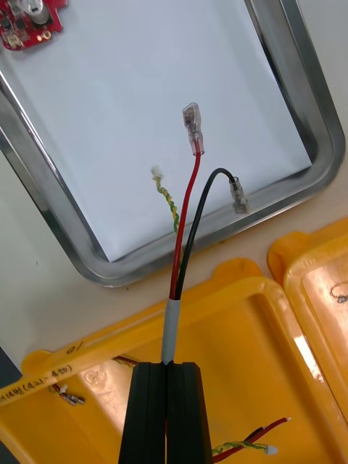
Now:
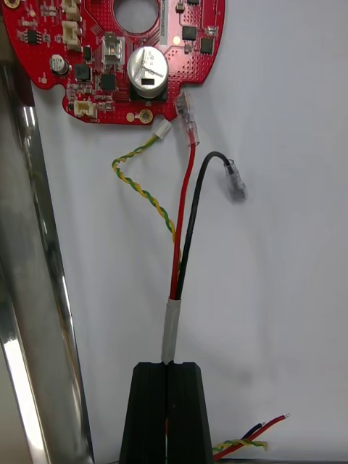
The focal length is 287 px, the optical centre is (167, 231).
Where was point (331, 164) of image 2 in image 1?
[149, 18]
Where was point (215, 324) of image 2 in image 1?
[136, 139]
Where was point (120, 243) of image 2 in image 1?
[65, 114]
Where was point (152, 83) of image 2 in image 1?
[37, 9]
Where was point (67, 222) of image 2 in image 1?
[34, 115]
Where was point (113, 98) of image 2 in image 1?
[26, 31]
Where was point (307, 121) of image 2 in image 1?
[126, 1]
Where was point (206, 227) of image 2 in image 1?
[104, 83]
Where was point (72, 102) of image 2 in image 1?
[7, 41]
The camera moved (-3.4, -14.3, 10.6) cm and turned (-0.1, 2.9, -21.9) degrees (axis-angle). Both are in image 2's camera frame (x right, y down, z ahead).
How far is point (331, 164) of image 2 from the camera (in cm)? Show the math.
Same point in image 1: (149, 18)
Lens distortion: too large to triangulate
Depth ≈ 13.1 cm
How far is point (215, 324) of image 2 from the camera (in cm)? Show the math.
Same point in image 1: (136, 139)
Lens distortion: small
Corrected for the turn = (136, 139) rotated by (0.1, -2.9, 21.9) degrees = (158, 130)
Disparity in y = 130 - 324 = -194 px
Pixels from centre = 130 - 231 = -101 px
Depth = (focal length * move down - pixels from centre * move ahead) / disparity = (287 * (-14.3) - (-101) * 10.6) / (-194) = (-4104.1 - (-1070.6)) / (-194) = -3033.5 / (-194) = 15.6 cm
